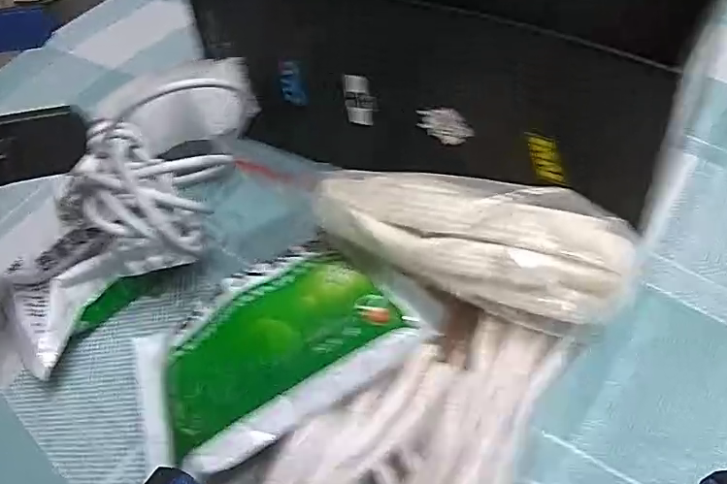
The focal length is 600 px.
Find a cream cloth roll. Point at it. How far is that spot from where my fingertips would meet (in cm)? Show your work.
Where the fingertips would meet: pixel (453, 475), depth ≈ 12.9 cm
Cream cloth roll: pixel (488, 240), depth ≈ 13.8 cm
Forward = object depth - fingertip depth = 13.8 - 12.9 = 0.9 cm
Right of the fingertips ≈ 0.8 cm
Down from the fingertips ≈ -5.3 cm
Total distance = √(forward² + right² + down²) = √(0.9² + 0.8² + (-5.3)²) = 5.4 cm
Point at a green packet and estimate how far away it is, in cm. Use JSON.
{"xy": [284, 346], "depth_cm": 13.1}
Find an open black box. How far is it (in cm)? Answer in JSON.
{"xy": [467, 65], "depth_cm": 15.1}
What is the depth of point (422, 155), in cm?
18.7
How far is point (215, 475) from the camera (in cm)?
12.3
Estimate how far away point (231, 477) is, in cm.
12.4
